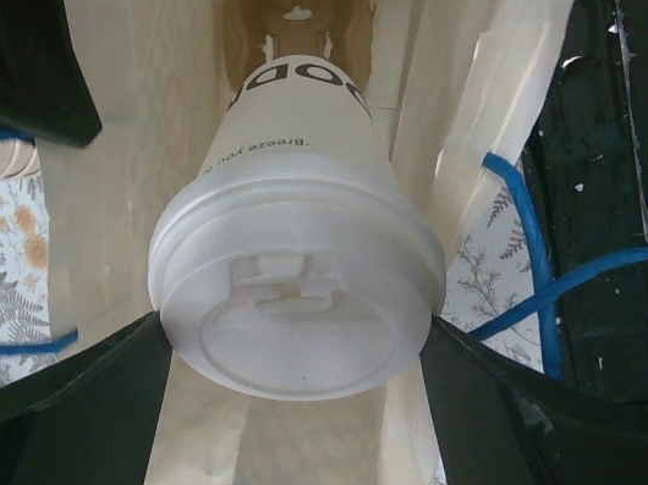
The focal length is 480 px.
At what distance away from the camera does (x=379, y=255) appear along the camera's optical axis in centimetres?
11.4

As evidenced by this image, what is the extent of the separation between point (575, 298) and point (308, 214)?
365mm

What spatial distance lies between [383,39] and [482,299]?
230mm

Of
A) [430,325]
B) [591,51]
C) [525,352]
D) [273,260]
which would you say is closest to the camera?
[273,260]

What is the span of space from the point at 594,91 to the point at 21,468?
41.5cm

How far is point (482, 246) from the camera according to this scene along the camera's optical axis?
0.411 m

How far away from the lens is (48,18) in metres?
0.127

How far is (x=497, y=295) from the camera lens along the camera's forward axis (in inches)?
16.40

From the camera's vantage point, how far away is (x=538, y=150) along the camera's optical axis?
387mm

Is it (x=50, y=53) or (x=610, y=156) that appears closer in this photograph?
(x=50, y=53)

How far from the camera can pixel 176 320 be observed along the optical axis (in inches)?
5.08

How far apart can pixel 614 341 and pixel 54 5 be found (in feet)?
1.443

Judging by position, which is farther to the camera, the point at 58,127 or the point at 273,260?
the point at 58,127

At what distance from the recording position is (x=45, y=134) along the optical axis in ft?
0.437

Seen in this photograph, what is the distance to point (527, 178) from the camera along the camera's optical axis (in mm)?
393

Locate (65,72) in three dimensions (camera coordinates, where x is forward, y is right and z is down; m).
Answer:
(0.136, -0.074, -0.049)

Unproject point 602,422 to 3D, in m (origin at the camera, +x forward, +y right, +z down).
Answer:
(0.069, 0.040, 0.026)

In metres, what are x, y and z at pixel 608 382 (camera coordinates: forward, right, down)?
(0.409, 0.241, 0.120)

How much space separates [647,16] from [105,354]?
411 millimetres

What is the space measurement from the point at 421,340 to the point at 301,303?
3.7 centimetres

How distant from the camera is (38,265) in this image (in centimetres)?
54.9

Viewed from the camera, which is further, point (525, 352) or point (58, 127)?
point (525, 352)

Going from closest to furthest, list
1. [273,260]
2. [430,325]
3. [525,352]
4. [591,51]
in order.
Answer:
[273,260] → [430,325] → [591,51] → [525,352]
